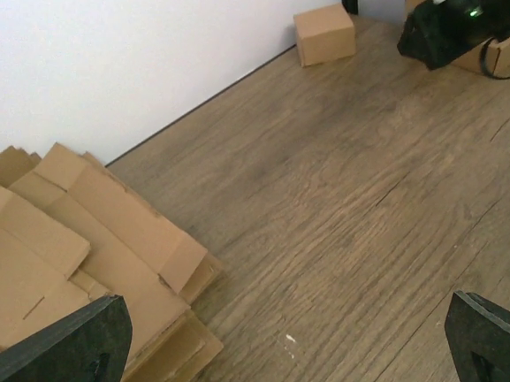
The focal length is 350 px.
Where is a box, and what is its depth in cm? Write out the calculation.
Position in the image: (324, 28)
Edge pixels: (297, 41), (353, 27)
Apparent size = sqrt((353 - 297)**2 + (41 - 27)**2) = 58 px
Actual size ~ 10.8 cm
Distance from the camera = focal length * actual size / apparent size = 350 * 10.8 / 58 = 65.2 cm
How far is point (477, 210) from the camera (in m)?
0.40
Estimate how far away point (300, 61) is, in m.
0.70
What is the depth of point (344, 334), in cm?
33.8
